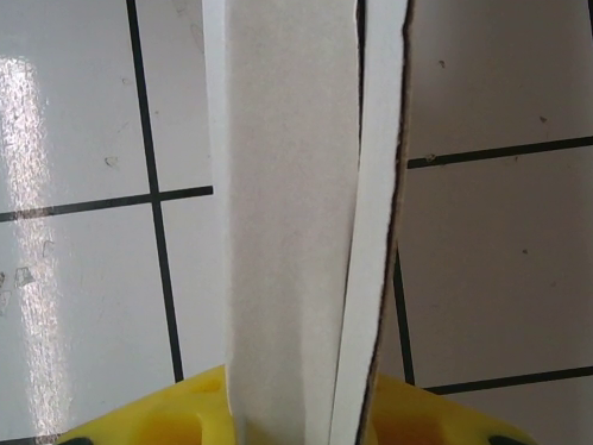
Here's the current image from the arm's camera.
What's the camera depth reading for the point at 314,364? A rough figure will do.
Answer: about 7 cm
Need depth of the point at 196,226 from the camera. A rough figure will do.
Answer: about 20 cm
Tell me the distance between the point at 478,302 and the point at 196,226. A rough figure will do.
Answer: about 13 cm
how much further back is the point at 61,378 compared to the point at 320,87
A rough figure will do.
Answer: about 14 cm
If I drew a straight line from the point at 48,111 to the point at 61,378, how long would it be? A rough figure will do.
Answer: about 12 cm
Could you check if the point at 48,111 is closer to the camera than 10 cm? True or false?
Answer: false
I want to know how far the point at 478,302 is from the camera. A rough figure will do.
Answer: about 21 cm
